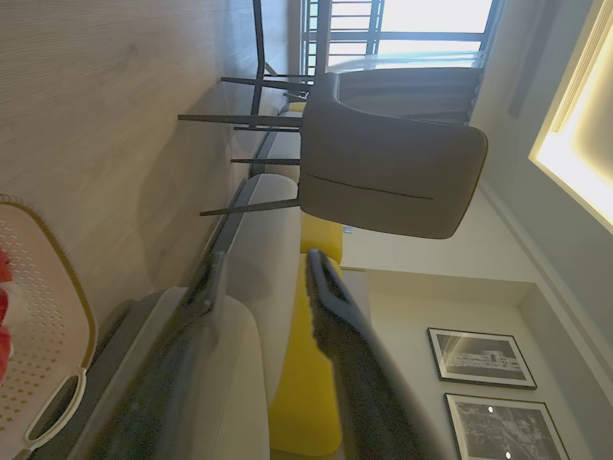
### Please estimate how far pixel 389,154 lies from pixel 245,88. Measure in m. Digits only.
1.15

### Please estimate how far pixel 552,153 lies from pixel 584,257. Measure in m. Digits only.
0.83

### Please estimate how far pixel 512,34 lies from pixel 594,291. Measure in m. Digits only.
2.52

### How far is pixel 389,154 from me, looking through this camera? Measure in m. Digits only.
0.98

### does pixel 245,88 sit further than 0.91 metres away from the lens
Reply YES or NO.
YES.

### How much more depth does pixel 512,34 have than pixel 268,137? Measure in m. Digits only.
0.87

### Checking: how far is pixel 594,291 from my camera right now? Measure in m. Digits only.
2.34

